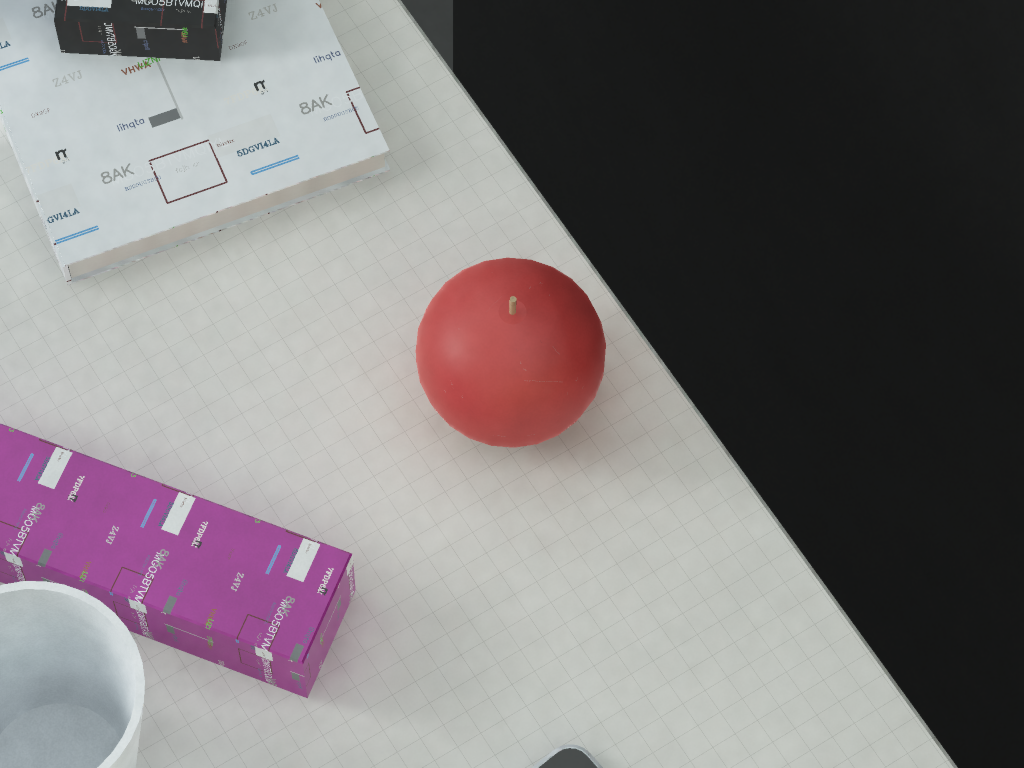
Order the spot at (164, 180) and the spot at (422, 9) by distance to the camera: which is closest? The spot at (164, 180) is closer.
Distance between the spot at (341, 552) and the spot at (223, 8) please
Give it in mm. I'd say 253 mm.
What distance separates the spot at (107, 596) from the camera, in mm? Maybe 1030 mm.
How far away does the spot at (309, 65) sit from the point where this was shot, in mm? Depth: 1150 mm.
